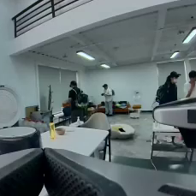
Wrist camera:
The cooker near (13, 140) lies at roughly 573 mm from the camera.
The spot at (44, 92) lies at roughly 6191 mm from the camera.
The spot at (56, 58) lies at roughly 6895 mm from the camera.
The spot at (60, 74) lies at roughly 7521 mm from the camera.
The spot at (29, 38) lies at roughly 3569 mm from the camera.
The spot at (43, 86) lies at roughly 6121 mm from the camera.
